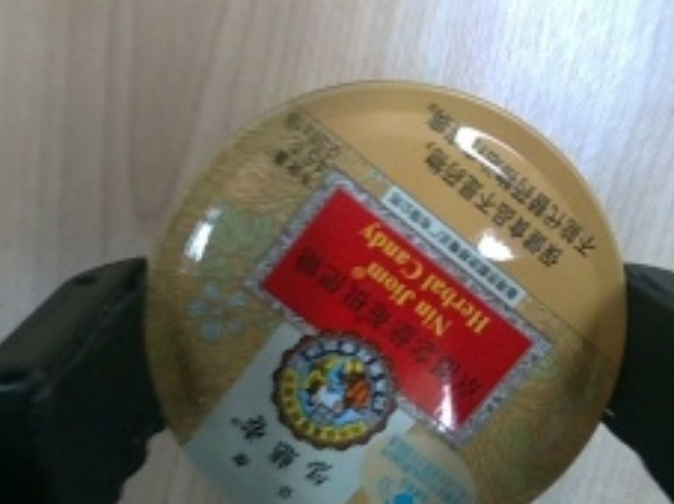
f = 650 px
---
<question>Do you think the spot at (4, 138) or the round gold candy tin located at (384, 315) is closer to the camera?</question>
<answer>The round gold candy tin located at (384, 315)</answer>
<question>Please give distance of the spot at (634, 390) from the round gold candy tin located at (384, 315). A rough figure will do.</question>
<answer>Approximately 4 centimeters</answer>
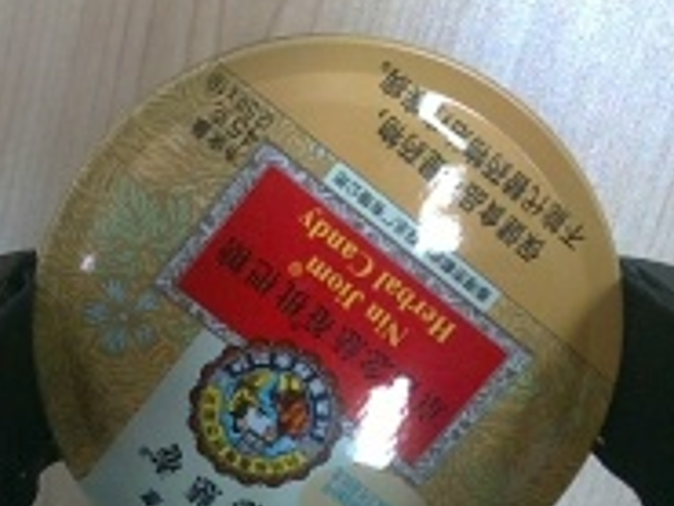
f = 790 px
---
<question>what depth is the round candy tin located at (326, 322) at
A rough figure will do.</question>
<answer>Approximately 9 centimeters</answer>
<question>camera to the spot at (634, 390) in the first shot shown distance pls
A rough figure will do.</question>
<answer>Approximately 9 centimeters</answer>
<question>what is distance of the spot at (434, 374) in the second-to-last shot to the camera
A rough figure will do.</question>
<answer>Approximately 8 centimeters</answer>
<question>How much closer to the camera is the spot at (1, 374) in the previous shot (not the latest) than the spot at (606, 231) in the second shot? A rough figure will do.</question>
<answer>3 centimeters</answer>
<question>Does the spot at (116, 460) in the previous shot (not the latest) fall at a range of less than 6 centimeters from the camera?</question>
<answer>Nope</answer>
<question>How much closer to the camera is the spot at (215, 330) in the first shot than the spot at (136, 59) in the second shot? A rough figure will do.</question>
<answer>5 centimeters</answer>
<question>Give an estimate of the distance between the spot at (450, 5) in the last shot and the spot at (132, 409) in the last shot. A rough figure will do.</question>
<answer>Approximately 9 centimeters</answer>
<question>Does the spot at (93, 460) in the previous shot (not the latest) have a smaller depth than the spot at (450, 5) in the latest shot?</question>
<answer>Yep</answer>
